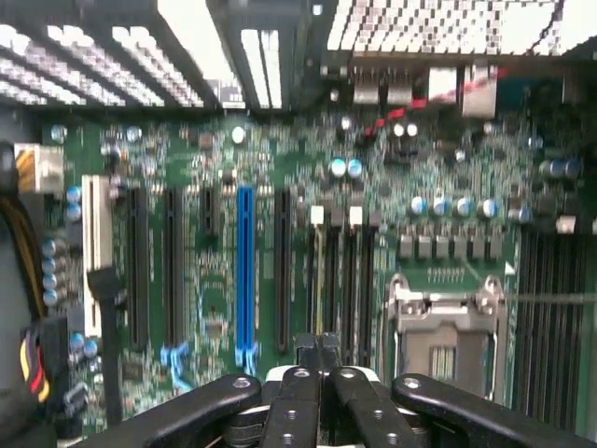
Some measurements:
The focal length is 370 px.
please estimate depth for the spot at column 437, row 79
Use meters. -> 0.180 m
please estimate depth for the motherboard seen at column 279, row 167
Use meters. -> 0.209 m
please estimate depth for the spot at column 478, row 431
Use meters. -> 0.085 m
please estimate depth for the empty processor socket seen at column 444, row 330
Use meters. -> 0.213 m
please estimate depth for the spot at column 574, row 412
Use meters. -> 0.219 m
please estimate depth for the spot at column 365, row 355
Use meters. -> 0.213 m
